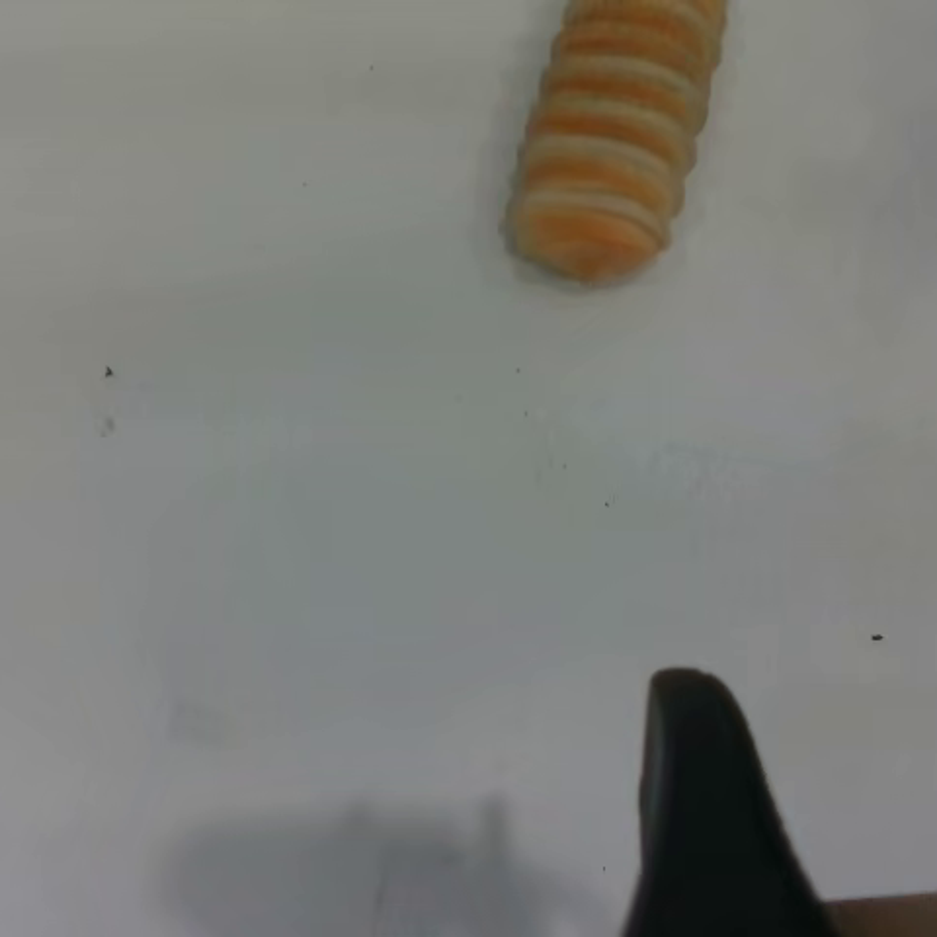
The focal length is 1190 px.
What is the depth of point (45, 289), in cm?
45.9
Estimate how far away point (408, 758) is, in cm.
41.7
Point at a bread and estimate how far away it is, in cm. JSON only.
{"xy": [615, 127], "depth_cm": 44.4}
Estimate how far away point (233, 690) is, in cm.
42.1
